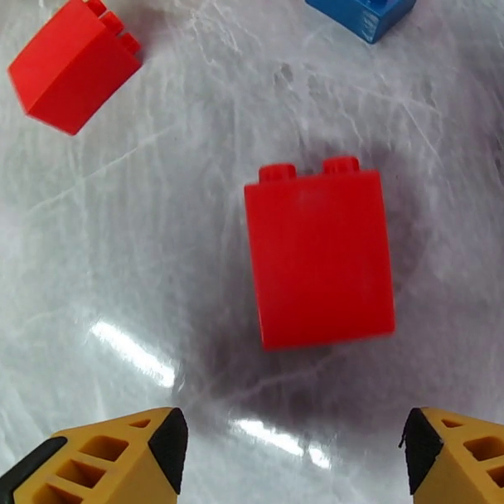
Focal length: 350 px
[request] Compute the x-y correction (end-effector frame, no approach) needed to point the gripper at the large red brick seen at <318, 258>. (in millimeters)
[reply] 4 right / 48 up
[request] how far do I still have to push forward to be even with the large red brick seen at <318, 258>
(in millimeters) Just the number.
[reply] 12
